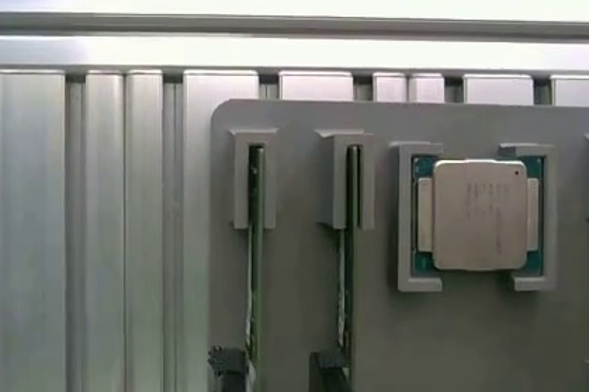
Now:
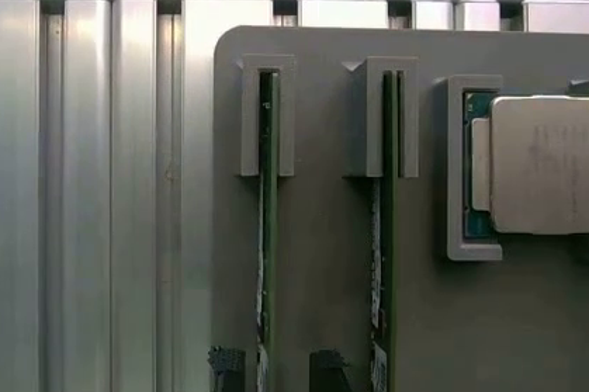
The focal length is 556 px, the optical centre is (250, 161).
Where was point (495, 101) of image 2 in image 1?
[436, 164]
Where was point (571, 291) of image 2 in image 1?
[498, 313]
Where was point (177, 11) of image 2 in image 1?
[179, 81]
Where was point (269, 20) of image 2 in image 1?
[255, 91]
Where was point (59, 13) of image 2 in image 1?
[80, 82]
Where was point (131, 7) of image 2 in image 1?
[141, 81]
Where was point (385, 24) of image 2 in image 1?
[351, 95]
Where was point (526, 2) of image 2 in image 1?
[465, 76]
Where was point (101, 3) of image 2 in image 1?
[116, 77]
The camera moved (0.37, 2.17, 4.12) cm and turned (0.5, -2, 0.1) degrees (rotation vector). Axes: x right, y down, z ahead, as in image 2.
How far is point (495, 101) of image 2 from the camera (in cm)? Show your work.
Match in image 1: (436, 164)
Lens distortion: small
With the camera's turn undone = (436, 164) rotated by (-0.5, 2, -0.1) degrees = (458, 169)
Parallax in y = 169 - 101 = 68 px
Pixels from centre = 169 - 161 = 8 px
Depth = (focal length × move down - pixels from centre × move ahead) / parallax = (556 × 2.17 - 8 × 4.12) / 68 = (1206.52 - 32.96) / 68 = 1173.56 / 68 = 17.3 cm
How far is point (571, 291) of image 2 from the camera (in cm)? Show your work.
Match in image 1: (498, 313)
Lens distortion: small
With the camera's turn undone = (498, 313) rotated by (-0.5, 2, -0.1) degrees = (523, 320)
Parallax in x = 523 - 571 = -48 px
Pixels from centre = 523 - 250 = 273 px
Depth = (focal length × move right - pixels from centre × move ahead) / parallax = (556 × 0.37 - 273 × 4.12) / (-48) = (205.72 - 1124.76) / (-48) = -919.04 / (-48) = 19.1 cm
